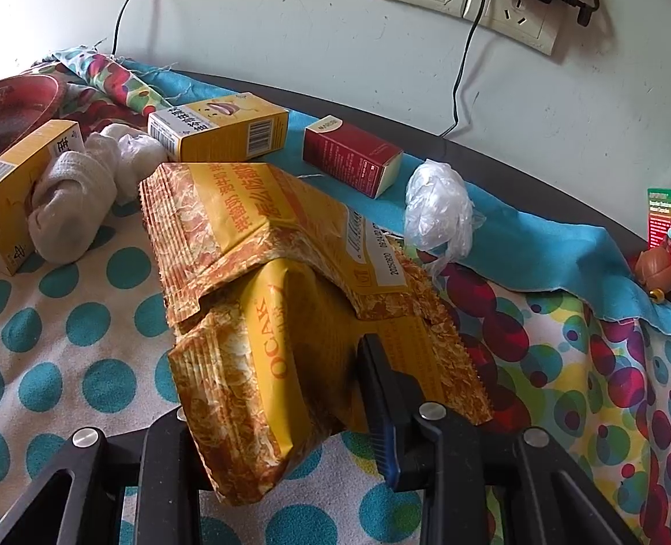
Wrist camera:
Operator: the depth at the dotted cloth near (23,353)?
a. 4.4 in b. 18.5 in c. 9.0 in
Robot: a
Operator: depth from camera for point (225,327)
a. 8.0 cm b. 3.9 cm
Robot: a
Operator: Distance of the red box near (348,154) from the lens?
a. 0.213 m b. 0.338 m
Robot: a
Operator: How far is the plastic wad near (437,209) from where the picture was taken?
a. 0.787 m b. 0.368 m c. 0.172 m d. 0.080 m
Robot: c
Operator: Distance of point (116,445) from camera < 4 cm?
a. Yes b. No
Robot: b
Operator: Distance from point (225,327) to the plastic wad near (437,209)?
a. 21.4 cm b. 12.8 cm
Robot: b
